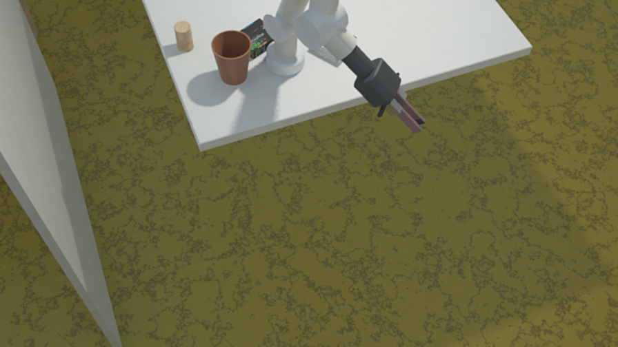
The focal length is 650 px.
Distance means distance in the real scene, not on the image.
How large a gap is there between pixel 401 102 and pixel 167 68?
1.682m

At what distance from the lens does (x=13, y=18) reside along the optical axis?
6.417 ft

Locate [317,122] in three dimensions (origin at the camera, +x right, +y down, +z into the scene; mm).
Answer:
(35, -206, 2599)

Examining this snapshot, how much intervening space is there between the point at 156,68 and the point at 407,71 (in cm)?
151.3

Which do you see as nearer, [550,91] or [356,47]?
[356,47]

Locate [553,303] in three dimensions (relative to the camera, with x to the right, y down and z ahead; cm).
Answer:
(83.2, 44.5, 220.5)

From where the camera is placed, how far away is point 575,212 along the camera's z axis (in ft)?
7.913

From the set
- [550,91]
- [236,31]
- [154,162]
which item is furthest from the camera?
[550,91]

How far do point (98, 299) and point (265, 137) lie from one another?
96.2 centimetres

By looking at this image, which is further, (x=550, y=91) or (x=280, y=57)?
(x=550, y=91)

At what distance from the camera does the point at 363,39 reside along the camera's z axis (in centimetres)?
155.4

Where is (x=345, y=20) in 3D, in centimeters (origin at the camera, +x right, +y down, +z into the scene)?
(6.6, -27.3, 115.9)

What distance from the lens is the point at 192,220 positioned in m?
2.328

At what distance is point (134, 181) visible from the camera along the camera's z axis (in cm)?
241.0

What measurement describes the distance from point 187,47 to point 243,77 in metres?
0.162

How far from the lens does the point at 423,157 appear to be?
99.37 inches

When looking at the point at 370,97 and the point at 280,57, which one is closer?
the point at 370,97

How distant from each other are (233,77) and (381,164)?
3.841ft

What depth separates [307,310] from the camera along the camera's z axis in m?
2.158

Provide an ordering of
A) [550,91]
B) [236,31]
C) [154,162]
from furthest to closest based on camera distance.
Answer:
1. [550,91]
2. [154,162]
3. [236,31]

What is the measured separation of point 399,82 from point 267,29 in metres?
0.343

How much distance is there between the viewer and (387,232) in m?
2.333

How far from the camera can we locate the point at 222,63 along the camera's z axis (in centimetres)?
139.0
